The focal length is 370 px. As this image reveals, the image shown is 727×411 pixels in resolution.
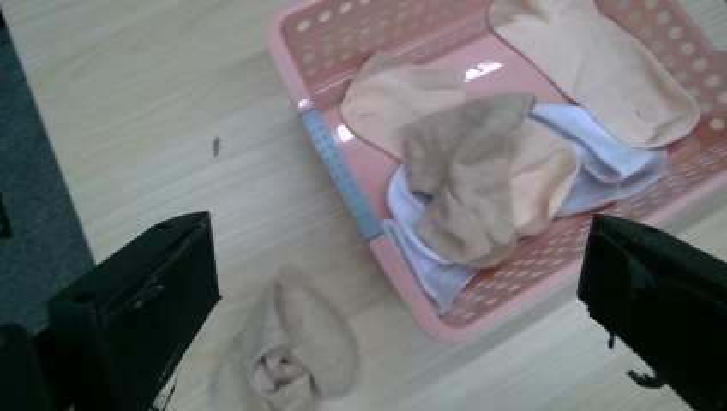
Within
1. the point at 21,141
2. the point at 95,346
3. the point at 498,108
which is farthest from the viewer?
the point at 21,141

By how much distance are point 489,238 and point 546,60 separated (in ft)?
0.560

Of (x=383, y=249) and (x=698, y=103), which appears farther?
(x=698, y=103)

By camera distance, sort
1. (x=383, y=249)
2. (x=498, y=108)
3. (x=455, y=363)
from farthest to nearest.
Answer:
1. (x=455, y=363)
2. (x=498, y=108)
3. (x=383, y=249)

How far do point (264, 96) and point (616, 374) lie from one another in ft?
1.100

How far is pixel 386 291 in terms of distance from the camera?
27.0cm

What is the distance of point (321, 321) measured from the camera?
0.264 metres

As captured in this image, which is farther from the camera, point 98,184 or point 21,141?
point 21,141

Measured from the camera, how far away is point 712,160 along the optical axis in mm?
256

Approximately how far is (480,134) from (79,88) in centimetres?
31.0

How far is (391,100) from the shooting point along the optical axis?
0.292m

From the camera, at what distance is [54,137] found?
0.285 metres

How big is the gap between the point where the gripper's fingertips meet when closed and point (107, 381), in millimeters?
77

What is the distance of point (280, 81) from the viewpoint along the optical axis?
301 millimetres

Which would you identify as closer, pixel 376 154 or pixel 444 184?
pixel 444 184

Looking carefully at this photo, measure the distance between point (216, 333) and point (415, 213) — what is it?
164 mm

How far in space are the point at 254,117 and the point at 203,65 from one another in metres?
0.063

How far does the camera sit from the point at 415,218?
0.877ft

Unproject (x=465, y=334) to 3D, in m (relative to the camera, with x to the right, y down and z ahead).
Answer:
(0.050, 0.064, 0.184)

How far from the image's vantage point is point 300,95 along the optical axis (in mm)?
208

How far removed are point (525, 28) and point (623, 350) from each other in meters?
0.265

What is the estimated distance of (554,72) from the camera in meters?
0.307

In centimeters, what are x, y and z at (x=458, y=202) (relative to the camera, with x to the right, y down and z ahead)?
(6.3, -0.2, 24.7)

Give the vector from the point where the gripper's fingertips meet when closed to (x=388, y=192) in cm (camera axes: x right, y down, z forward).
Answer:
(0.9, -1.7, 16.2)

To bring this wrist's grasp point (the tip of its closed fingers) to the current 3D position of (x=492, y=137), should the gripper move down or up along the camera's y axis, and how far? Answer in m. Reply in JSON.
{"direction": "up", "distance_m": 0.051}

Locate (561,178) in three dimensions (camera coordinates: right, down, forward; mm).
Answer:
(139, -19, 260)

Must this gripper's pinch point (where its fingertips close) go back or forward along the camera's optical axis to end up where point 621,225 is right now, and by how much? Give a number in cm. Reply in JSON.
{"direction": "back", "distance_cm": 3.5}
